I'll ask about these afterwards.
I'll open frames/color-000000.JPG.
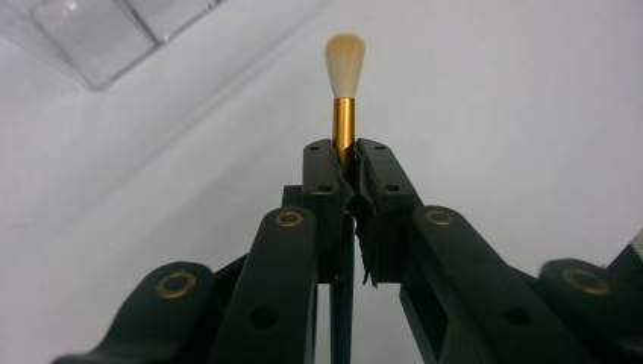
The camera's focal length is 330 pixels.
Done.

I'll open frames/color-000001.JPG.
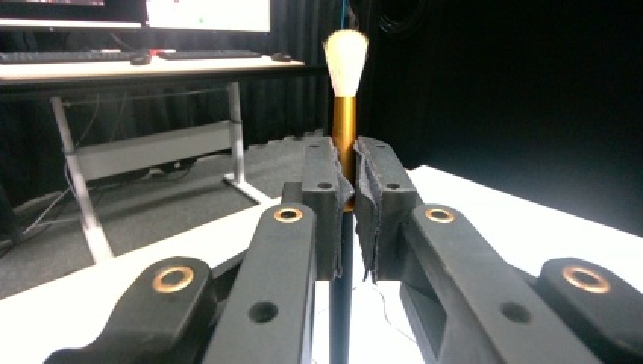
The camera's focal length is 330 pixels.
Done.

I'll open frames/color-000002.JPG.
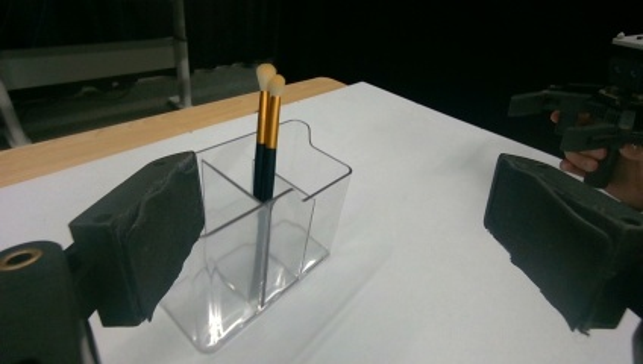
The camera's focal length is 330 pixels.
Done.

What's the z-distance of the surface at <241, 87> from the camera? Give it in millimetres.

2273 mm

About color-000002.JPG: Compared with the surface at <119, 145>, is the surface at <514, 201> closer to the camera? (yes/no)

yes

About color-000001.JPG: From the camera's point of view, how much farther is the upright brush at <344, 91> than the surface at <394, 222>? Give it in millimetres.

24 mm

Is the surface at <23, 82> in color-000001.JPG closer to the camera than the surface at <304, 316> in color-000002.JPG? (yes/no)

no

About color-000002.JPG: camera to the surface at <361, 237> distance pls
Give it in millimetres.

307 mm

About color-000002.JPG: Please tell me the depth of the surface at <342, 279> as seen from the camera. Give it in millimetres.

263 mm

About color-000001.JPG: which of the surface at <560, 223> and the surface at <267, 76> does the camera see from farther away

the surface at <267, 76>

